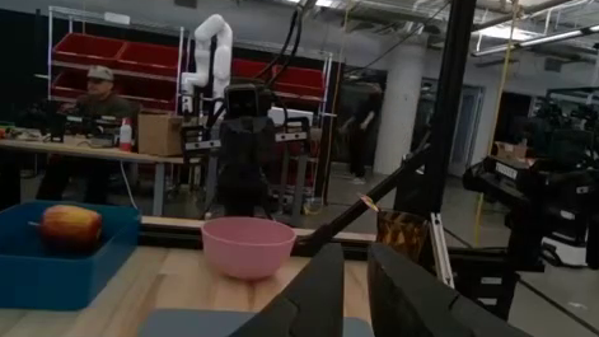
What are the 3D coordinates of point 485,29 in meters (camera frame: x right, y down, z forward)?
(2.119, -1.579, 4.655)

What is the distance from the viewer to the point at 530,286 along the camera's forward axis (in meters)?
3.068

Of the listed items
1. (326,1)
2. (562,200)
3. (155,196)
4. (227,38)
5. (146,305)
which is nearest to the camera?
(146,305)

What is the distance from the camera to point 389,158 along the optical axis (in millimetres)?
5069

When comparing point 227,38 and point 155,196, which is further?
point 155,196

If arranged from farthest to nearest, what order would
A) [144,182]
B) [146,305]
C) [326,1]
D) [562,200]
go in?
[326,1]
[144,182]
[562,200]
[146,305]

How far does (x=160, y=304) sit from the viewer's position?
0.541 meters

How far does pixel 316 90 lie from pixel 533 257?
3.875 meters

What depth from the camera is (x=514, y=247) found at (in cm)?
86.1

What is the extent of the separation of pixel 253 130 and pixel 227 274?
0.233 meters

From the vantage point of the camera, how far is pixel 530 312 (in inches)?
104.63

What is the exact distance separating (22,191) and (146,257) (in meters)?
3.195

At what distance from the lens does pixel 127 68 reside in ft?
12.378

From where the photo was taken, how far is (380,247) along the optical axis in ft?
0.329

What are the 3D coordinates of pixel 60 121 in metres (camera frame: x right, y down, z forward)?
(-1.651, -0.322, 2.958)

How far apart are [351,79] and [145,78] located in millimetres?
2357

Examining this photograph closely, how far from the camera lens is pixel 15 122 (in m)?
3.081

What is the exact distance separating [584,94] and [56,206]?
211.69 inches

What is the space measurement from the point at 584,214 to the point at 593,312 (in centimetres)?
260.1

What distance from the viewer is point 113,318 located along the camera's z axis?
1.623 feet

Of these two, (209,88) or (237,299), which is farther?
(209,88)

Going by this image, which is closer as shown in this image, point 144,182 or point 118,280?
point 118,280

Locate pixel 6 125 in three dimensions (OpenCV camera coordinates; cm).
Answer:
(-207.4, -30.3, 304.9)
